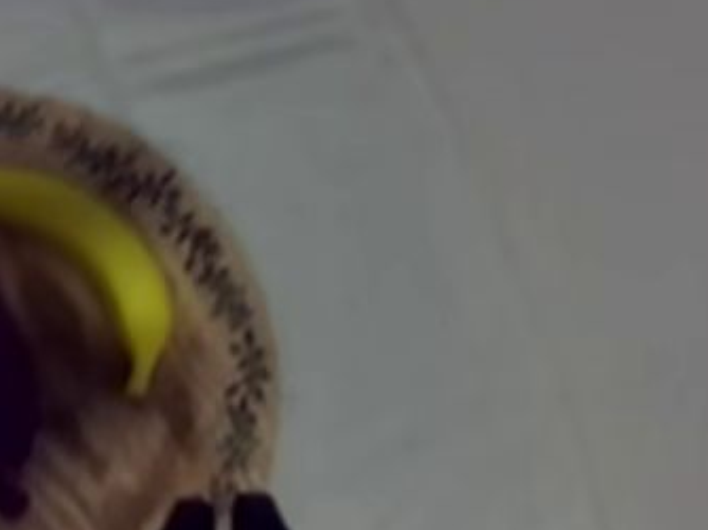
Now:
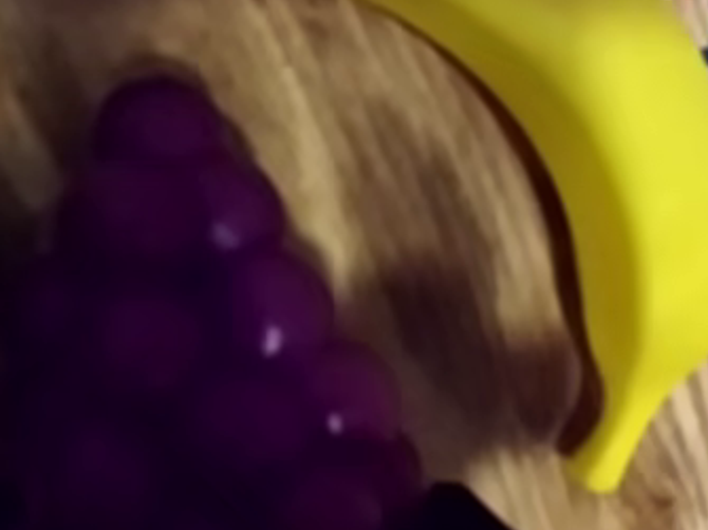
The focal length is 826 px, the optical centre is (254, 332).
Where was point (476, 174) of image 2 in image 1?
[70, 286]
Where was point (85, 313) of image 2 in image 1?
out of view
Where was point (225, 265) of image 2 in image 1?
out of view
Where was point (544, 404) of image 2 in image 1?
[112, 375]
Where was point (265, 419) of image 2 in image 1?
out of view
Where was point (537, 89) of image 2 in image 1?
[72, 248]
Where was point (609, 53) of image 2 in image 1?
[89, 232]
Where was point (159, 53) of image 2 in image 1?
out of view
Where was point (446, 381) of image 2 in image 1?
[68, 361]
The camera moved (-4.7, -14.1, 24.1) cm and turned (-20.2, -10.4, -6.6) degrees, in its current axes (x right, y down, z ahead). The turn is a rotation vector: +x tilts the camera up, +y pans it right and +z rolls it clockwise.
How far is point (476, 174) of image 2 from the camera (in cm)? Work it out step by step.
Match in image 1: (70, 286)
Lens distortion: too large to triangulate
Depth by eye: about 13.7 cm
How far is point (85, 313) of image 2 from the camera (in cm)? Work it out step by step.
Match in image 1: out of view, so can't triangulate
Depth by eye: about 10.6 cm
